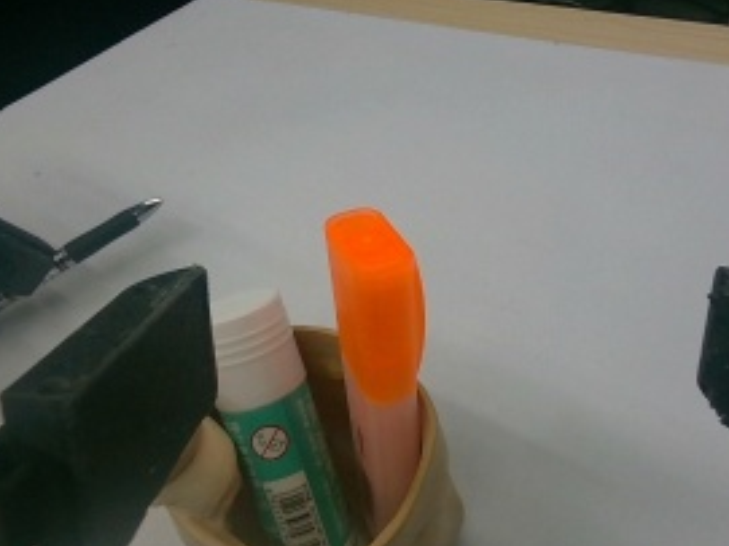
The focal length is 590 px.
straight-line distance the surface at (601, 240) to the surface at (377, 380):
182 mm
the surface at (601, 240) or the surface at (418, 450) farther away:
The surface at (601, 240)
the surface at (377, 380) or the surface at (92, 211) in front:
The surface at (377, 380)
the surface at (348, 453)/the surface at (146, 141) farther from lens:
The surface at (146, 141)
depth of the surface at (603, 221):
281 mm
